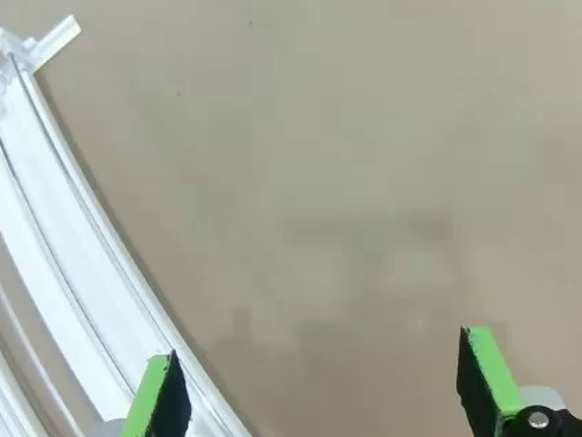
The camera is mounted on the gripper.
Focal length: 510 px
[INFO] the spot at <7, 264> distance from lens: 273 mm
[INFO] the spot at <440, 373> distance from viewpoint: 232 mm
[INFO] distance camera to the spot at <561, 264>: 226 mm
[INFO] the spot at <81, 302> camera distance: 260 mm
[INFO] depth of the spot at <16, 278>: 271 mm
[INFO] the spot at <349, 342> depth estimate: 240 mm
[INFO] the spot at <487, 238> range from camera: 234 mm
